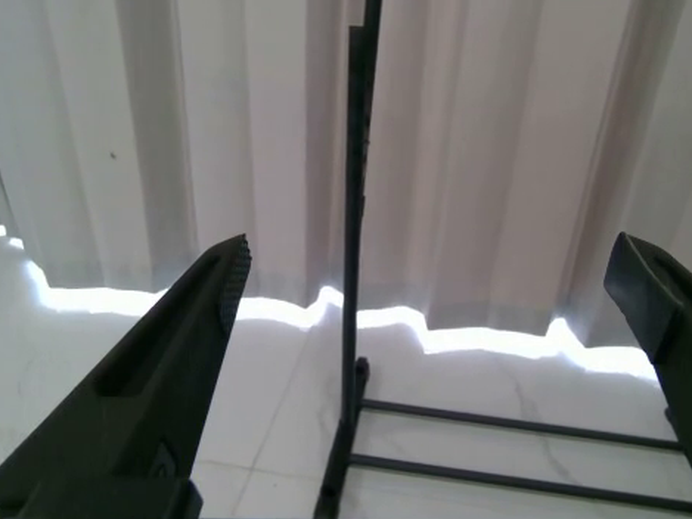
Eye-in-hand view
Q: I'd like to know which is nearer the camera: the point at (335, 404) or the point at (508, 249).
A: The point at (335, 404).
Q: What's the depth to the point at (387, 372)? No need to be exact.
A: Approximately 109 cm.
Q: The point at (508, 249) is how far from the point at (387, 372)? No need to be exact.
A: Approximately 44 cm.
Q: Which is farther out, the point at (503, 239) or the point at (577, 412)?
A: The point at (503, 239).
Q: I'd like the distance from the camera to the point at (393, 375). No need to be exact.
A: Approximately 108 cm.
